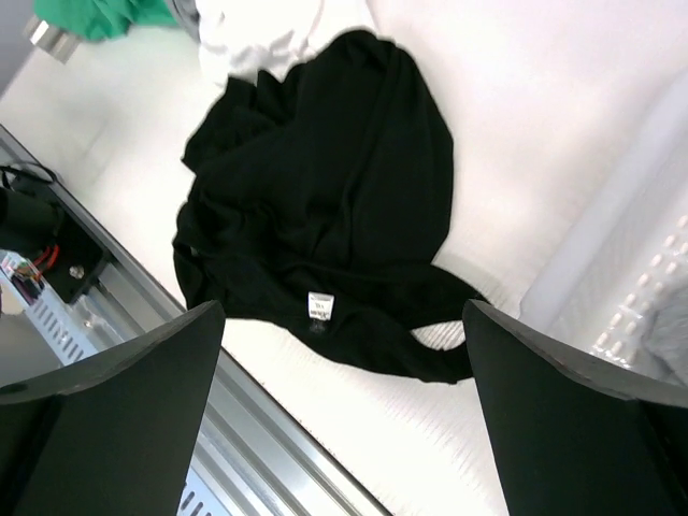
which way from the jaws is the grey garment at [664, 339] in the image, right or left?
(A) left (B) right
(B)
The white basket at [600, 311] is the target. Which way does the black garment at [320, 194] have to move in the image to reach it, right or left?
(A) left (B) right
(B)
On the screen, to get to the black garment at [320, 194], which vertical direction does the white basket at [600, 311] need to take?
(A) up (B) down
(A)
To put the black garment at [320, 194] at the grey garment at [664, 339], which way in the frame must it move? Pick up or down.
(A) down (B) up
(A)
